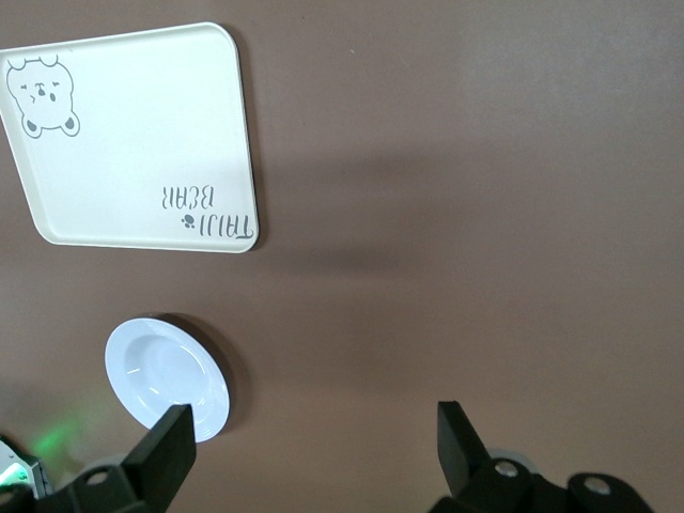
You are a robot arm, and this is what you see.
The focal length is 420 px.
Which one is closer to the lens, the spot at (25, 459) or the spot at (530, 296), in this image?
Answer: spot at (530, 296)
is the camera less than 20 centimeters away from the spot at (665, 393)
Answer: No
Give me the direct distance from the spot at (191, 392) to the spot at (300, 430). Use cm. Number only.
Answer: 17.9
